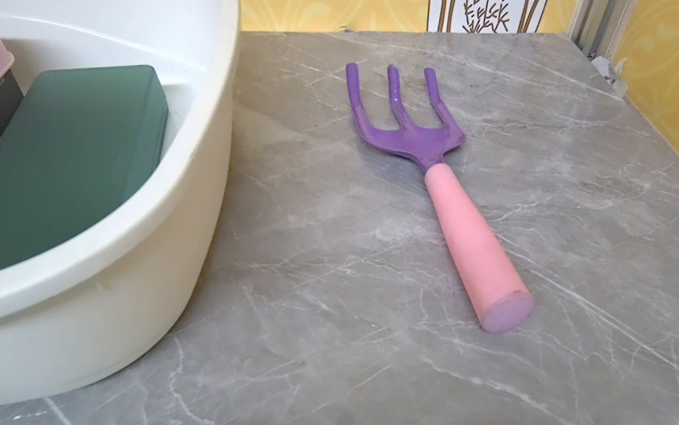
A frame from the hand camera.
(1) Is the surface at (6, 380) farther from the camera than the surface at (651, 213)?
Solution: no
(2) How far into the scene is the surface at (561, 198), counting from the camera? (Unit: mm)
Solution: Seen from the camera, the surface at (561, 198) lies at a depth of 263 millimeters.
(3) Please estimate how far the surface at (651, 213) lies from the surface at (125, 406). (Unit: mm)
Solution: From the surface at (651, 213) to the surface at (125, 406) it is 304 millimeters.
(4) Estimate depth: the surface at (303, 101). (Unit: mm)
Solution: The distance between the lens and the surface at (303, 101) is 342 millimeters.
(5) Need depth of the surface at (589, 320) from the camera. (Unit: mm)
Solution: The depth of the surface at (589, 320) is 197 millimeters.
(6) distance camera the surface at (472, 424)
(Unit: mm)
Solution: The z-distance from the camera to the surface at (472, 424) is 163 millimeters.
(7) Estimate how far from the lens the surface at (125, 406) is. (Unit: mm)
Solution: The depth of the surface at (125, 406) is 172 millimeters.
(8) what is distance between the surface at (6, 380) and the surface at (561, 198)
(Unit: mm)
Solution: Going straight from the surface at (6, 380) to the surface at (561, 198) covers 284 millimeters.
